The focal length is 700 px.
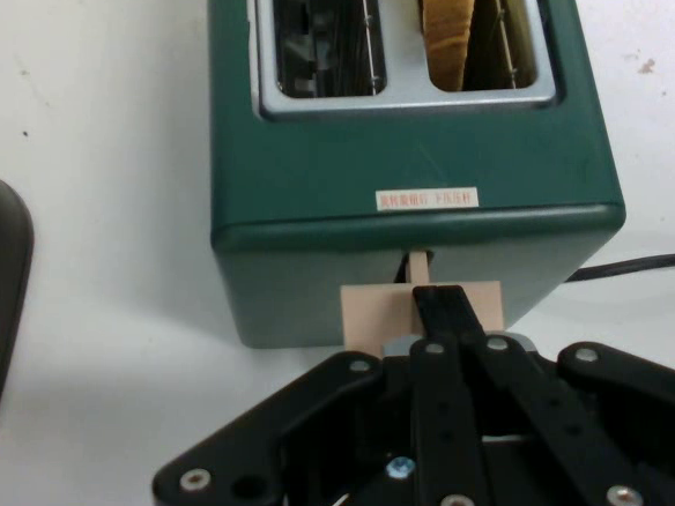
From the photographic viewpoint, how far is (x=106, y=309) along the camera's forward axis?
34.7 cm

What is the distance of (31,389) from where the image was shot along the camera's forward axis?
1.092 ft

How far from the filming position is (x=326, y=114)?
209mm

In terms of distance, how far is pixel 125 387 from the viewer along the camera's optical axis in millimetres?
335

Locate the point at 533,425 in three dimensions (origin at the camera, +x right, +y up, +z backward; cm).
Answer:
(3.2, -2.8, -11.5)

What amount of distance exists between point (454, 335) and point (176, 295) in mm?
227

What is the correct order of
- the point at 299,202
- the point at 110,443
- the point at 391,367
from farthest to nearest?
the point at 110,443
the point at 299,202
the point at 391,367

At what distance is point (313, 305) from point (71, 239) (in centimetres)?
16.2

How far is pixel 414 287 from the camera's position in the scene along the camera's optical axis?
199 mm

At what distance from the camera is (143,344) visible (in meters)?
0.343

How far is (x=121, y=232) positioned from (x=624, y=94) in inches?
11.50

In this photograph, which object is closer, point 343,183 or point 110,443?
point 343,183

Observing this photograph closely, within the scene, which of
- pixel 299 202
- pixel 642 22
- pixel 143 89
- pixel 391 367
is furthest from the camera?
pixel 642 22

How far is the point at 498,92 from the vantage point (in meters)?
0.215

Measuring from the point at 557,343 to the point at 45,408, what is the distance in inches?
9.84

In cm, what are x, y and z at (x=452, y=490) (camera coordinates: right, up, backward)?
(1.6, -3.2, -9.7)

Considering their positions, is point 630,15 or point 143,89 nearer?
point 143,89

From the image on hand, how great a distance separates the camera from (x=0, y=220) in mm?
320

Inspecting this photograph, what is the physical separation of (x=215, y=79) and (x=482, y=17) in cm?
10.7

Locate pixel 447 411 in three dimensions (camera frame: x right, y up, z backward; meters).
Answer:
(0.019, -0.027, -0.119)

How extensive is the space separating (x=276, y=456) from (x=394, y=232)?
0.099 meters

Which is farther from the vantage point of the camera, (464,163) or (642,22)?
(642,22)

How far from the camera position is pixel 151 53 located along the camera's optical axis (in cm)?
40.0
